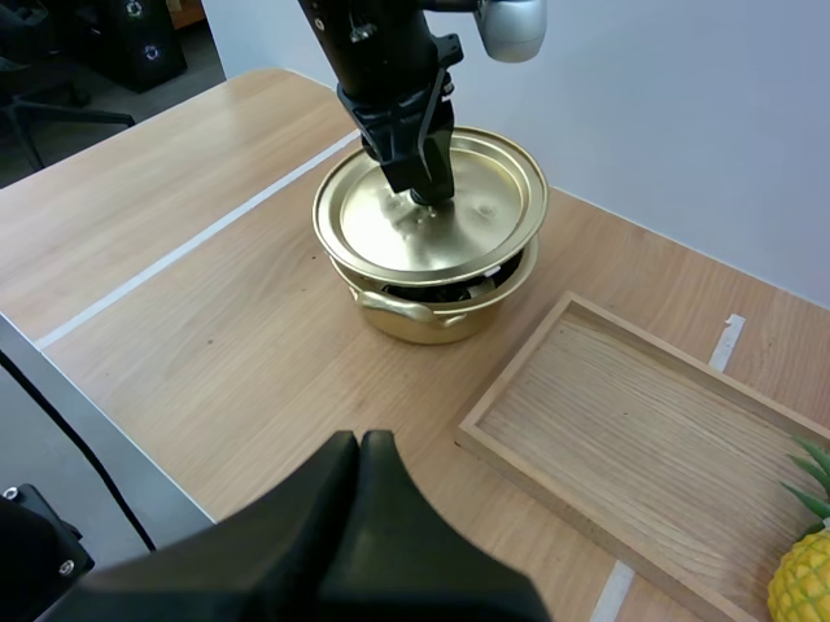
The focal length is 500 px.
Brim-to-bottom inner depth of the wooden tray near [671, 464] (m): 0.015
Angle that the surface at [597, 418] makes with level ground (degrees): 0
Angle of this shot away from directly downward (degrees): 39
